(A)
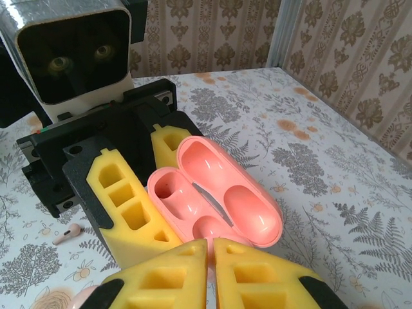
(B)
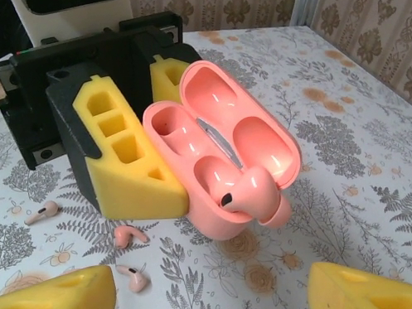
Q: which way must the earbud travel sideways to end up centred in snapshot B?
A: right
